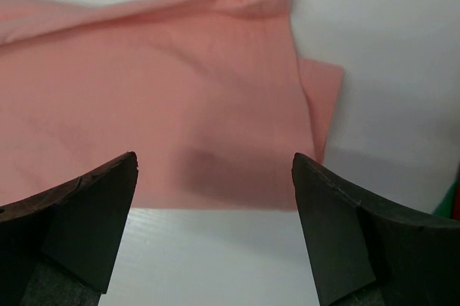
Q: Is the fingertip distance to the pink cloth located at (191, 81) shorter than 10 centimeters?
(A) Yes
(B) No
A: (A)
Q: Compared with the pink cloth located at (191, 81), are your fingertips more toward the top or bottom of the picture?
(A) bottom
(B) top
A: (A)
